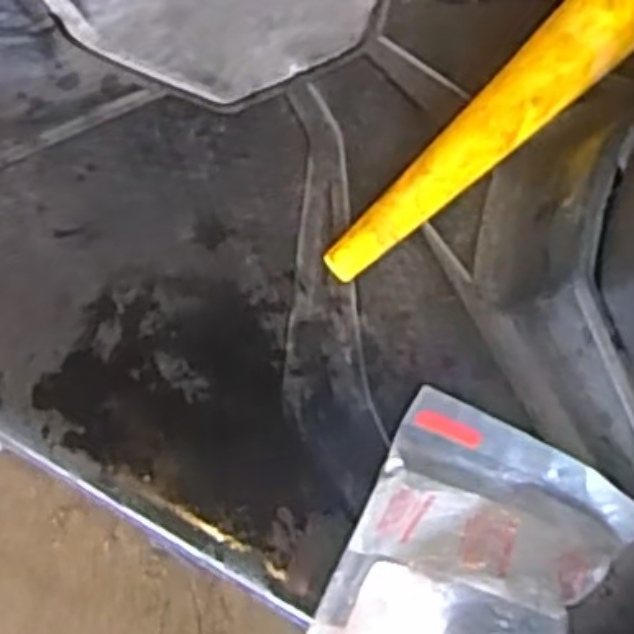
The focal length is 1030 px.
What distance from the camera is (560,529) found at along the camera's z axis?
0.34 metres

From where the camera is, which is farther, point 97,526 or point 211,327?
point 97,526

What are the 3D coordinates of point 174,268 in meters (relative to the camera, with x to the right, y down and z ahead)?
(-0.051, -0.017, 0.371)

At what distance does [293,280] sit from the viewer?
37.7cm

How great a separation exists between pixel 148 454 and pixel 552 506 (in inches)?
5.49

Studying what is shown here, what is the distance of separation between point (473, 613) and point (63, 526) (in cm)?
36.2

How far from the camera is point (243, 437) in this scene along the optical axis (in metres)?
0.36

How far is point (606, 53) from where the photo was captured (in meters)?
0.37

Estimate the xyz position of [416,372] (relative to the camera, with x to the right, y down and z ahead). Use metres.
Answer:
(0.037, 0.020, 0.376)

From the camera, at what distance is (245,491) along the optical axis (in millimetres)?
360

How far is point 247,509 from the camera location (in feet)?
1.18

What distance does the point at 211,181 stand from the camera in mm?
378

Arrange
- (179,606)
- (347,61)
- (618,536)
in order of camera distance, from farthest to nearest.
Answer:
(179,606) > (347,61) > (618,536)

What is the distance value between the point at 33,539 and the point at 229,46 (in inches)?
14.23

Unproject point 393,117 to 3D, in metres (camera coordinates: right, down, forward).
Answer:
(0.029, -0.076, 0.391)

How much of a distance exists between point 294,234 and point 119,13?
0.330ft

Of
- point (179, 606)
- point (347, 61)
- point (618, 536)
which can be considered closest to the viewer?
point (618, 536)

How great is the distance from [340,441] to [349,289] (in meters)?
0.06

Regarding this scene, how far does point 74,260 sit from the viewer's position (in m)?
0.36

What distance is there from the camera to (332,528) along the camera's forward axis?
361 millimetres

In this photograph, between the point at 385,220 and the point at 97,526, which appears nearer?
the point at 385,220

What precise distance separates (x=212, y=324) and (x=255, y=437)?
4.3cm
